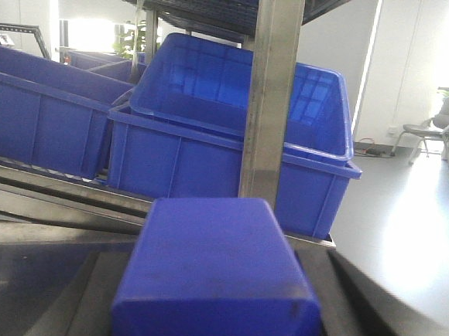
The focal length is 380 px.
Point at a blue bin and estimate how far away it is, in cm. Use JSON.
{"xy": [215, 296], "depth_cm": 7.1}
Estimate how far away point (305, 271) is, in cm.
9.4
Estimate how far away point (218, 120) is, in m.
0.960
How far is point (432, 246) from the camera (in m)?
2.347
